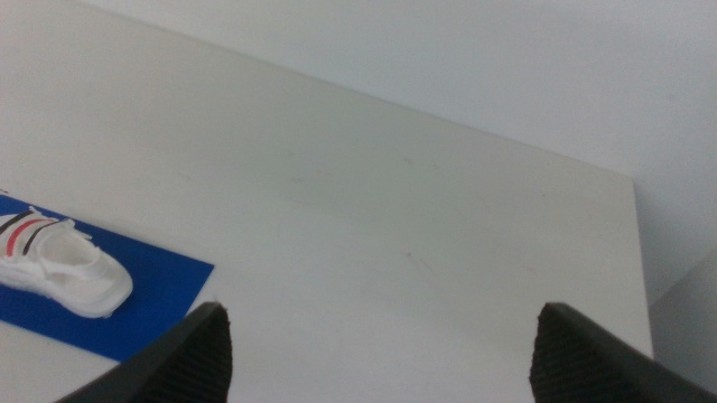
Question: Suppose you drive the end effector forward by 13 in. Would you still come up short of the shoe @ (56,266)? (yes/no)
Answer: No.

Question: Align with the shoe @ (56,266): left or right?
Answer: Compared with the jaws, the shoe @ (56,266) is off to the left.

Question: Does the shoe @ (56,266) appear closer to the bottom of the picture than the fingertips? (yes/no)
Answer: No.

